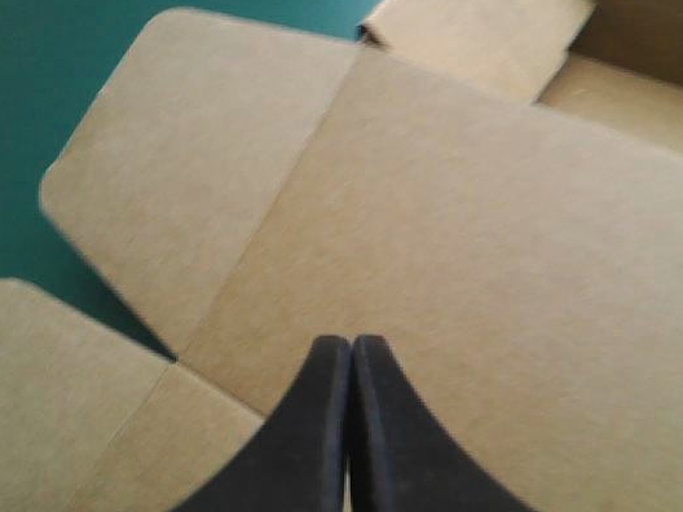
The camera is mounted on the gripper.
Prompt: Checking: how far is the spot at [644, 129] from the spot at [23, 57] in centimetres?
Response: 43.1 cm

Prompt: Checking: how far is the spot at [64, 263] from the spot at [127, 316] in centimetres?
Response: 5.2 cm

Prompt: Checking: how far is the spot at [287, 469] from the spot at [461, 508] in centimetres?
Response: 2.0 cm

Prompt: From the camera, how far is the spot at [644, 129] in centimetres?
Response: 41.9 cm

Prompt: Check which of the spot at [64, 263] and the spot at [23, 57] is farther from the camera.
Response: The spot at [23, 57]

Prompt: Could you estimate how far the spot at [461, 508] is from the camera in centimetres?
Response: 6.9 cm

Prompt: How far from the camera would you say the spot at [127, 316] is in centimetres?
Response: 33.5 cm

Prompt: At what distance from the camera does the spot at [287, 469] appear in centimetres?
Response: 7.7 cm

